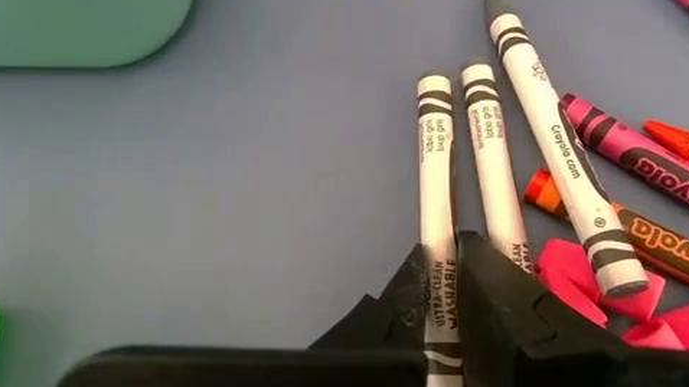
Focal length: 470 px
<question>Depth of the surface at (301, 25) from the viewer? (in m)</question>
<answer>Approx. 0.135 metres.</answer>
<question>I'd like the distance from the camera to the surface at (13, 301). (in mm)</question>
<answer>Approx. 122 millimetres.</answer>
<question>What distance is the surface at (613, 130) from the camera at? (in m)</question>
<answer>Approx. 0.103 metres.</answer>
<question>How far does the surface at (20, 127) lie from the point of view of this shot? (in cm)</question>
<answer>Approx. 13.9 centimetres.</answer>
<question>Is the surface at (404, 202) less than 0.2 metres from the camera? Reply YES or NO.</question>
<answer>YES.</answer>
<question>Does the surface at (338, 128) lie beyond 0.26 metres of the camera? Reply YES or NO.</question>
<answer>NO.</answer>
